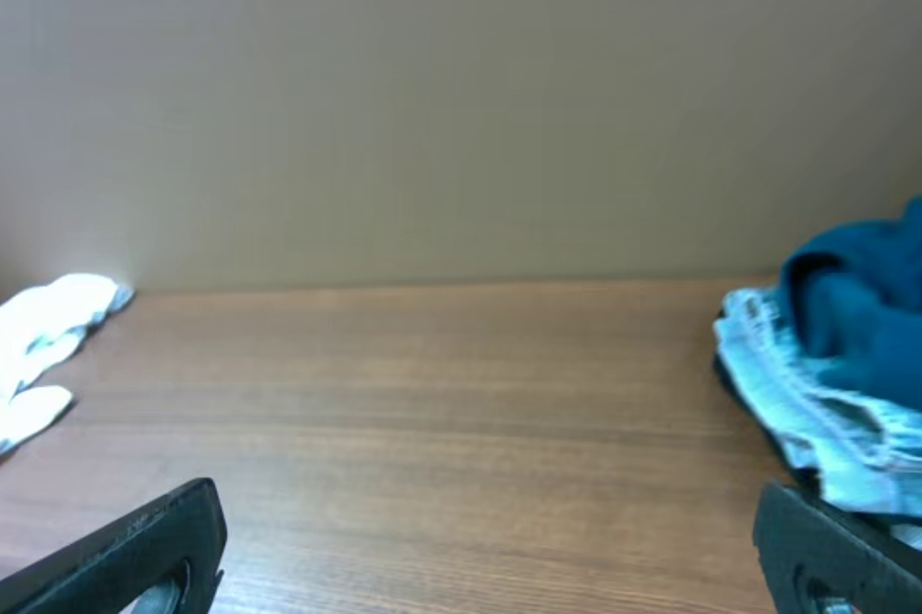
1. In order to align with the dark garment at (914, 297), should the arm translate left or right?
Right
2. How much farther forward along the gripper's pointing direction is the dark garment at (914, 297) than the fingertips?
228 mm
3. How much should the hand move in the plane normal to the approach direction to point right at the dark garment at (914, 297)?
243 mm to the right, 60 mm down
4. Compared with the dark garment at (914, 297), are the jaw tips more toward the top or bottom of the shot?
Bottom
